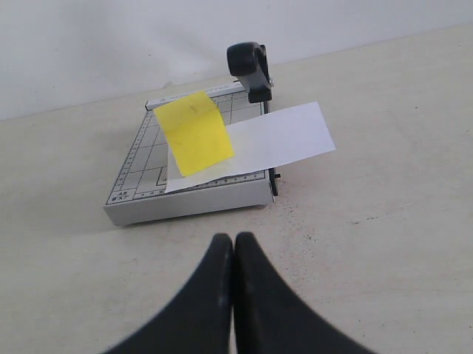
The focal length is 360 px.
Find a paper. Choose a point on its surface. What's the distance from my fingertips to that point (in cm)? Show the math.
Where the fingertips would meet: at (233, 258), depth ≈ 12.0 cm
Paper: at (191, 122), depth ≈ 36.1 cm
Forward = object depth - fingertip depth = 36.1 - 12.0 = 24.1 cm
Right of the fingertips ≈ -4.3 cm
Down from the fingertips ≈ -7.2 cm
Straight-line distance = √(forward² + right² + down²) = √(24.1² + (-4.3)² + (-7.2)²) = 25.5 cm
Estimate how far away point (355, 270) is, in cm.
29.7
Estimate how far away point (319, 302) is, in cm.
28.2
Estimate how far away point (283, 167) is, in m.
0.423
